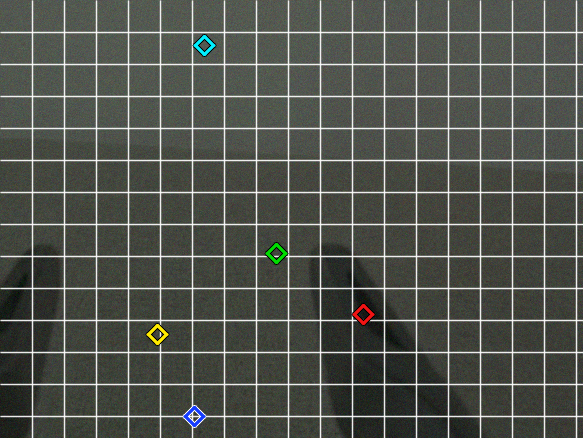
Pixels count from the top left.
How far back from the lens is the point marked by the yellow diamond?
approximately 27.3 centimetres
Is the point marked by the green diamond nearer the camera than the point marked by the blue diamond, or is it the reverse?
the point marked by the blue diamond
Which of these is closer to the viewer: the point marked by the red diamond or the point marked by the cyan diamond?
the point marked by the red diamond
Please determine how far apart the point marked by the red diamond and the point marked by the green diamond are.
approximately 25.1 centimetres
